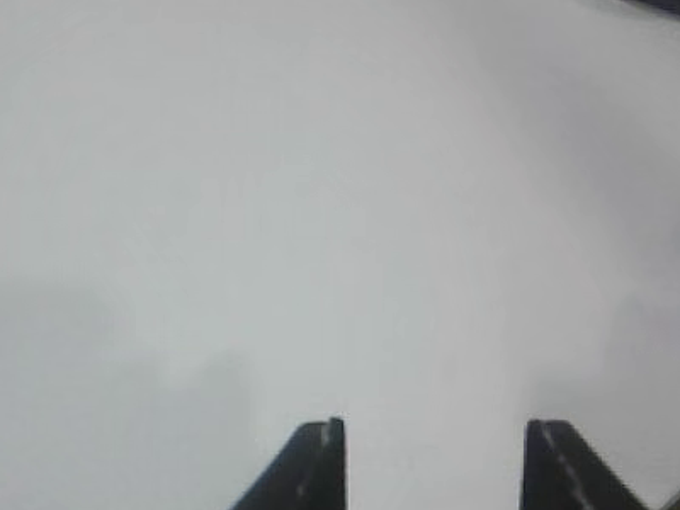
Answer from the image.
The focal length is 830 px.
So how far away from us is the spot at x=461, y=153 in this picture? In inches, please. The spot at x=461, y=153 sits about 17.6 in away.
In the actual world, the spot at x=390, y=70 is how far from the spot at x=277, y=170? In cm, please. 9.8 cm
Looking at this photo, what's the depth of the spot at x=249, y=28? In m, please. I'd say 0.529 m.
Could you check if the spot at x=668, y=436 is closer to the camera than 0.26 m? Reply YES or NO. NO.
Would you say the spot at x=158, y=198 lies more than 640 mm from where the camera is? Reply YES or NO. NO.
